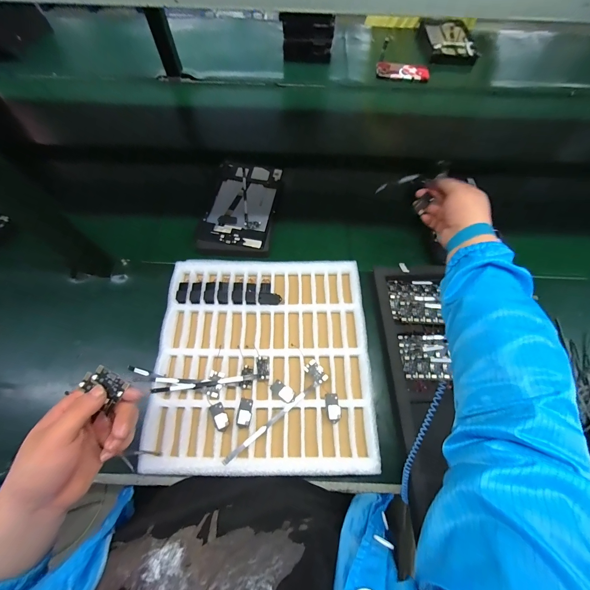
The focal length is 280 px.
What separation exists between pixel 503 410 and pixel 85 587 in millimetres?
390

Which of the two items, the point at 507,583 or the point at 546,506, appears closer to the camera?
the point at 507,583

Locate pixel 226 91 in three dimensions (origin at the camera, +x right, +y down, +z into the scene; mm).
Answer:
(-222, -664, 917)

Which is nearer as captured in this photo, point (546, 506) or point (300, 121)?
point (546, 506)

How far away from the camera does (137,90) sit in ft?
3.571

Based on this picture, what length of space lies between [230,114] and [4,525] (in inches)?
42.70

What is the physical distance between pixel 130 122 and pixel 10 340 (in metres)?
0.673

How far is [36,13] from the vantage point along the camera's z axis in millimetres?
1075

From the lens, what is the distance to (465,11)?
1.214 metres

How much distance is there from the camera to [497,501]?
0.214m

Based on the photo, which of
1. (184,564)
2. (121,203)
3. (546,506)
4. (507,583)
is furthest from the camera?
(121,203)

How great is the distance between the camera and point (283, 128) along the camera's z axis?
3.595 feet

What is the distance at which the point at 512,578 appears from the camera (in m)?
0.182

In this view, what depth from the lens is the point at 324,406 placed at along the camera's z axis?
0.428 metres

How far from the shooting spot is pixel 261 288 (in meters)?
0.511

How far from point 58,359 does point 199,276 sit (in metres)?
0.338

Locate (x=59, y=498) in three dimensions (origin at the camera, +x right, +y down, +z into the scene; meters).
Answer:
(-0.224, 0.194, 0.267)

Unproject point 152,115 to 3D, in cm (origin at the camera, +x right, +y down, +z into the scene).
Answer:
(-43.2, -54.5, 85.3)

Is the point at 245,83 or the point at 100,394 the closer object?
the point at 100,394

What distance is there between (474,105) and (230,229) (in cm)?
100.9

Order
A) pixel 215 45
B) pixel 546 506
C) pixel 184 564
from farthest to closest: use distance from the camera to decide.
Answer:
pixel 215 45 > pixel 184 564 > pixel 546 506

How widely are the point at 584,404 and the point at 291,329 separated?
20.48 inches

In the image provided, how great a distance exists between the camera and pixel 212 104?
905mm
